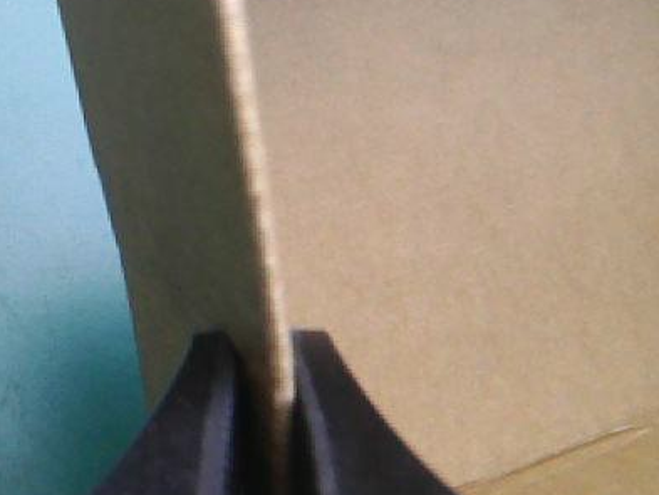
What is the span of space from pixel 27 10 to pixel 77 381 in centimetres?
18.9

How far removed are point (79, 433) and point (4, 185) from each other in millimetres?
118

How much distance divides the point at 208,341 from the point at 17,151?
30.4 centimetres

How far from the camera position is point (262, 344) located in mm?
105

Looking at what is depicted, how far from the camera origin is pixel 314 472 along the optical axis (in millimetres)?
85

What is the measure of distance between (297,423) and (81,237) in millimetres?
303

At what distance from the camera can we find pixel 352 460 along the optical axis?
8.5 centimetres

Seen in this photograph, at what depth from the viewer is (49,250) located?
1.218ft

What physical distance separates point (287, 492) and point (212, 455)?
0.024 meters

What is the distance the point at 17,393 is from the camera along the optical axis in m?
0.349

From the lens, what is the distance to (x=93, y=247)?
37.9 centimetres

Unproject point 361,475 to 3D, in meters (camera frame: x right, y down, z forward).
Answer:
(0.003, 0.022, 0.082)

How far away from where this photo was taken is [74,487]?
1.138 feet

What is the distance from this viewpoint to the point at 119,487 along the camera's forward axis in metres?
0.079

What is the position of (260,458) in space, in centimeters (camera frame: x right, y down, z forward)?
(-0.9, 2.7, 11.1)

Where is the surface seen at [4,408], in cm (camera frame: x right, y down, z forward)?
(-13.6, 6.7, 34.6)

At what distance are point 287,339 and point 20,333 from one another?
28.5cm

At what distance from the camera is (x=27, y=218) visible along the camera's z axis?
372 millimetres
